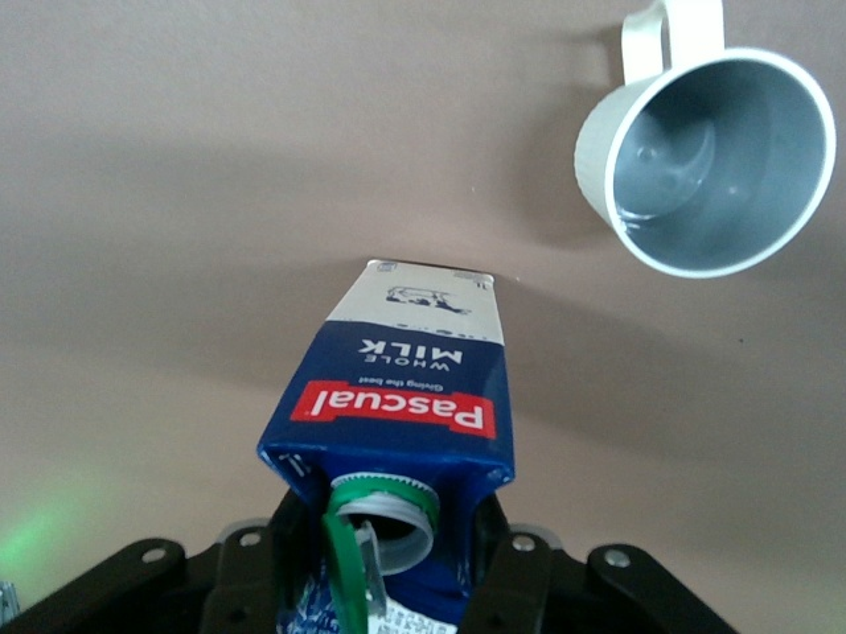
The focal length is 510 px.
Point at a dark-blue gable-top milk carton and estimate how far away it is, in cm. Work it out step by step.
Location: (389, 429)
Edges: (258, 449), (512, 443)
Size in the image = √((512 − 258)² + (449 − 443)²) = 254 px
Real size ≈ 6.4 cm
Distance = focal length × real size / size in the image = 510 × 6.4 / 254 = 12.9 cm
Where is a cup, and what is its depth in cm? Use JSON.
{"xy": [706, 155], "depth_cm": 26.7}
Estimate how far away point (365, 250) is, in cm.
31.4
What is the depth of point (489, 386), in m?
0.159
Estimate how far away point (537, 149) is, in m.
0.282
